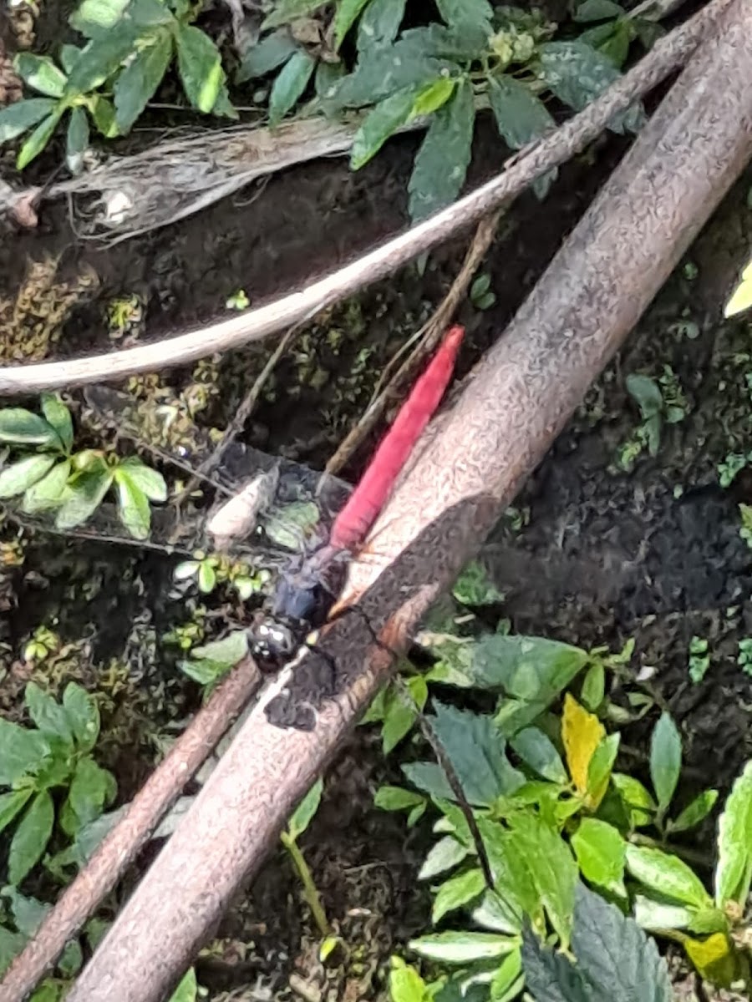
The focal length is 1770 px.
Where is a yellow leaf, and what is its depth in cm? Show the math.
Location: (580, 741)
Edge pixels: (571, 695), (582, 796)
Size in pixels = √((582 − 571)² + (796 − 695)²) = 102 px
Real size ≈ 1.2 cm
Depth = focal length × real size ÷ size in pixels = 1770 × 1.2 ÷ 102 = 20.8 cm
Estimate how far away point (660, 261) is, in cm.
20.1
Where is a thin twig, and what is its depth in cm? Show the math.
Location: (422, 346)
Edge pixels: (334, 473), (502, 209)
Size in pixels = √((502 − 334)² + (473 − 209)²) = 313 px
Real size ≈ 4.0 cm
Depth = focal length × real size ÷ size in pixels = 1770 × 4.0 ÷ 313 = 22.6 cm
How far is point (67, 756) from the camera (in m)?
0.23
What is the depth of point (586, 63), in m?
0.21
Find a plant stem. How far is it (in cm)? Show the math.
Location: (307, 883)
Edge pixels: (286, 832), (327, 935)
Size in pixels = √((327 − 286)² + (935 − 832)²) = 111 px
Real size ≈ 1.4 cm
Depth = focal length × real size ÷ size in pixels = 1770 × 1.4 ÷ 111 = 22.3 cm
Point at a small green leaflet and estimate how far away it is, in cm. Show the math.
Location: (443, 155)
Edge pixels: (416, 221), (468, 80)
Size in pixels = √((468 − 416)² + (221 − 80)²) = 150 px
Real size ≈ 1.8 cm
Depth = focal length × real size ÷ size in pixels = 1770 × 1.8 ÷ 150 = 21.2 cm
